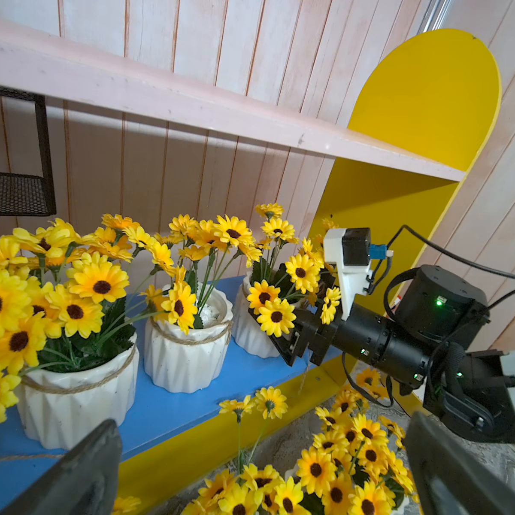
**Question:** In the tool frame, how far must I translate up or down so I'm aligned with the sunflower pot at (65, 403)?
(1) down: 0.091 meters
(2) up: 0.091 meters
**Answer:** (1)

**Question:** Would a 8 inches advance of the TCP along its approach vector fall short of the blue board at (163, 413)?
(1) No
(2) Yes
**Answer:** (1)

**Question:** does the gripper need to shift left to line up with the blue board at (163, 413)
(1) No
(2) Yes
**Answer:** (2)

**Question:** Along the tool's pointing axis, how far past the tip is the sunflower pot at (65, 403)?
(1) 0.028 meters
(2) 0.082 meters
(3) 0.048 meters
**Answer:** (2)

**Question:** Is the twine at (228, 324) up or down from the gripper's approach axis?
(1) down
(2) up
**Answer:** (1)

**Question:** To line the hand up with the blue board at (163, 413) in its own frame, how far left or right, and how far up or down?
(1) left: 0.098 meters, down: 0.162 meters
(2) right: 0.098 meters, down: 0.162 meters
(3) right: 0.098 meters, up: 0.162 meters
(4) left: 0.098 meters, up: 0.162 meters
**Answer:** (1)

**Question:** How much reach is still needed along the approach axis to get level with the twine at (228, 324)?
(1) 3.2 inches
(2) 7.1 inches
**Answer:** (2)

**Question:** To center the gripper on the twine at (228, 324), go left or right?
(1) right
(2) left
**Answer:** (2)

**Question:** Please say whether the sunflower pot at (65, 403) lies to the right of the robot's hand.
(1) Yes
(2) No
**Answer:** (2)

